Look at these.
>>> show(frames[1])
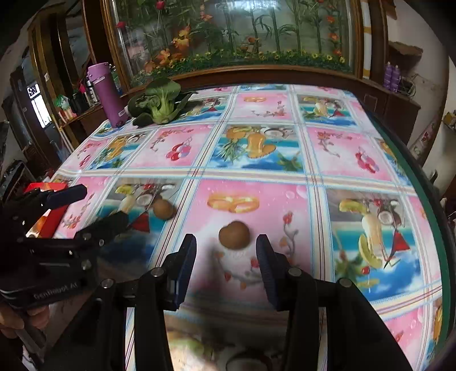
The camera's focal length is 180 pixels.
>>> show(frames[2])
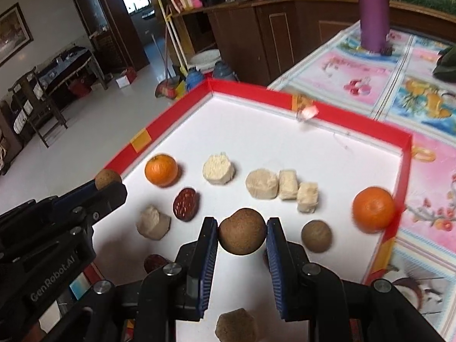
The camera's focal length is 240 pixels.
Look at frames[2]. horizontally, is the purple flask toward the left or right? Right.
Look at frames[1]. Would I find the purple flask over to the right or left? Left.
